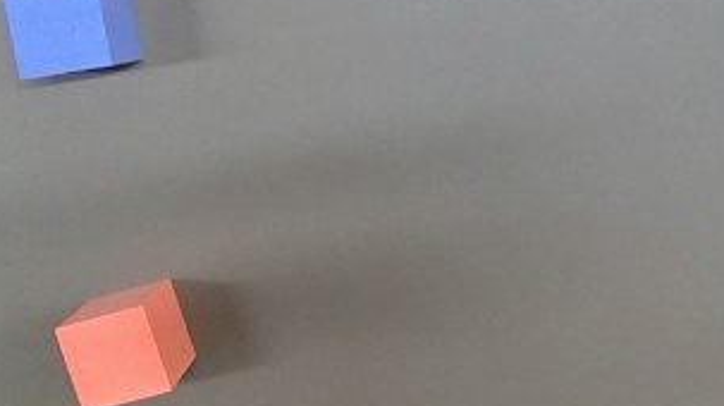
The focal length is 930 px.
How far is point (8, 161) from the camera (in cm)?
63.9
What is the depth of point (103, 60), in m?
0.566
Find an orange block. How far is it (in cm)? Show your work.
Pixel: (127, 349)
Edges: (67, 364), (186, 330)
Size in the image = √((186 − 67)² + (364 − 330)²) = 124 px
Actual size ≈ 7.9 cm
Distance from the camera = focal length × actual size / size in the image = 930 × 7.9 / 124 = 59.2 cm
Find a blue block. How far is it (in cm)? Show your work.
Pixel: (75, 22)
Edges: (10, 32), (135, 13)
Size in the image = √((135 − 10)² + (32 − 13)²) = 126 px
Actual size ≈ 7.7 cm
Distance from the camera = focal length × actual size / size in the image = 930 × 7.7 / 126 = 56.8 cm
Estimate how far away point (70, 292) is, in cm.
65.1
